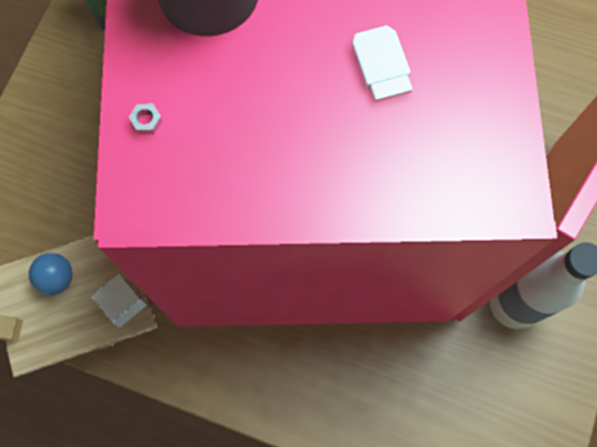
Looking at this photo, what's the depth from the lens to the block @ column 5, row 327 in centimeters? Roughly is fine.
Roughly 76 cm.
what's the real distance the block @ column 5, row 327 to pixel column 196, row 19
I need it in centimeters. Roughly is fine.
Roughly 39 cm in a straight line.
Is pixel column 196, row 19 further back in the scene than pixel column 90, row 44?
No
